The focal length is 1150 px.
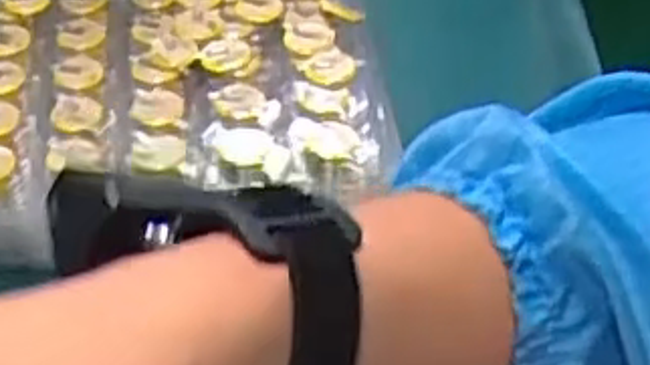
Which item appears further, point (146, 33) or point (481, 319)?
point (146, 33)

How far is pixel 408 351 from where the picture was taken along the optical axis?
312mm

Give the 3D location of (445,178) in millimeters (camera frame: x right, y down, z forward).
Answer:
(33, -1, 335)

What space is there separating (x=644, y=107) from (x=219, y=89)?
151mm

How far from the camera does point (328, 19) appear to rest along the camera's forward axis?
46.6 cm

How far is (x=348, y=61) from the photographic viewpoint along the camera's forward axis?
1.467 feet

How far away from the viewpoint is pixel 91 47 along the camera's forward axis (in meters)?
0.458

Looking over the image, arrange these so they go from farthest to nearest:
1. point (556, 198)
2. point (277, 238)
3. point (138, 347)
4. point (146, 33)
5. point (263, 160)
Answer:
point (146, 33) > point (263, 160) > point (556, 198) > point (277, 238) > point (138, 347)

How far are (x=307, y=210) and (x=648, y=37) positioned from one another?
2.172ft

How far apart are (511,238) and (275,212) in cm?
7.0

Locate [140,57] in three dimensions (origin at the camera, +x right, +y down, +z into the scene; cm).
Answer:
(-7.3, -5.0, 45.4)

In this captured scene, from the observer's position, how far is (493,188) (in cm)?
32.5

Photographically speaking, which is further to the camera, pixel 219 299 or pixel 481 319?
pixel 481 319

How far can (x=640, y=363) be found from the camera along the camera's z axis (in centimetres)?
33.4

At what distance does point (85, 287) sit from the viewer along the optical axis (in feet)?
0.880

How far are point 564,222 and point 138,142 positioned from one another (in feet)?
0.558

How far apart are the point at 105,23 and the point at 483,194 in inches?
8.46

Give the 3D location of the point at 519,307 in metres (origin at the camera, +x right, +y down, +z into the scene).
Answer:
(0.050, 0.033, 0.319)

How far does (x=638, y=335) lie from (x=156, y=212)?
5.30 inches

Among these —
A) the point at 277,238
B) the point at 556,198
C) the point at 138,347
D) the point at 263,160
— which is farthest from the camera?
the point at 263,160

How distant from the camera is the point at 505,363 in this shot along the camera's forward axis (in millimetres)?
325

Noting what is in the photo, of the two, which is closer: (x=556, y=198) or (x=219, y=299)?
(x=219, y=299)

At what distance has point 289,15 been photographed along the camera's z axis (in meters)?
0.468
